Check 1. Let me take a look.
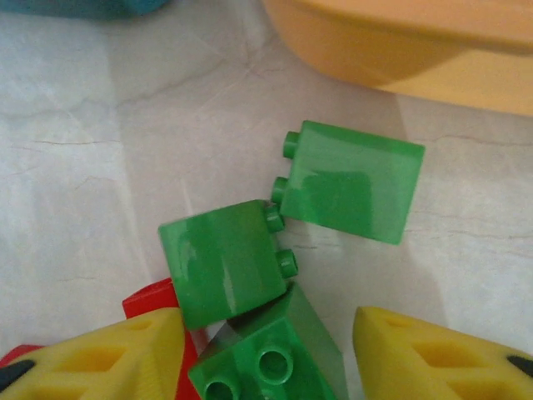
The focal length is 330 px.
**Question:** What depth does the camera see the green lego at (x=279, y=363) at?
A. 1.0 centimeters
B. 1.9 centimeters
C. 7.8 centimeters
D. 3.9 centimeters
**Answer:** C

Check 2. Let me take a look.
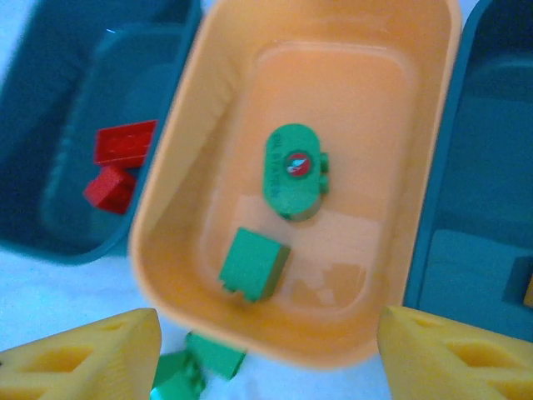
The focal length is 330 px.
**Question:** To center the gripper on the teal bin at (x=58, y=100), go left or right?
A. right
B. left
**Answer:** B

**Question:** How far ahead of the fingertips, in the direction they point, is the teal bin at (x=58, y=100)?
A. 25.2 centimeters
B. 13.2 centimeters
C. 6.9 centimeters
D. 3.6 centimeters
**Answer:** A

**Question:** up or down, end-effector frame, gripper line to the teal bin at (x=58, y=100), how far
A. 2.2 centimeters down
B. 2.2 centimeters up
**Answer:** B

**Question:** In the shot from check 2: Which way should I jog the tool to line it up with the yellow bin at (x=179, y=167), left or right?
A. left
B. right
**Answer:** A

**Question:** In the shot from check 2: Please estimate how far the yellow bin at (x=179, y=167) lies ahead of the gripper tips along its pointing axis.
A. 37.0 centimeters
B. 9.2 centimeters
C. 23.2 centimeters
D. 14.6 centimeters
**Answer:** D

